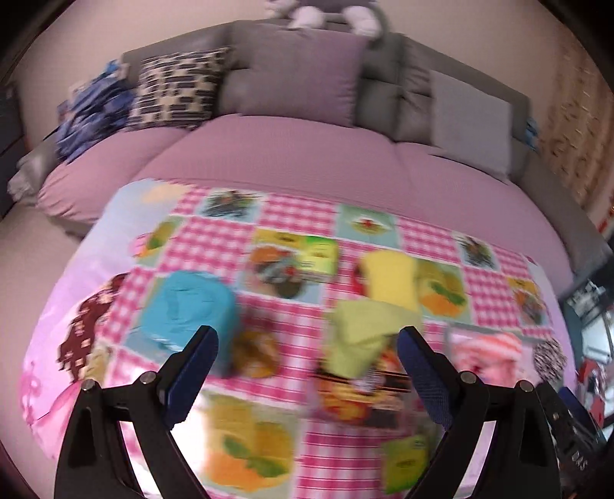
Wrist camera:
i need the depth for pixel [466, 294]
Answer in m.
0.328 m.
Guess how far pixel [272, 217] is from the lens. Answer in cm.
39.1 cm.
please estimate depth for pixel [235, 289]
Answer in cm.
30.0 cm.
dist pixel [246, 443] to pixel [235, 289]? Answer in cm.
19.2 cm.
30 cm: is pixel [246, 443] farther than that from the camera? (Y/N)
N.
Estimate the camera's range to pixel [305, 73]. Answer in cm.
60.4 cm.
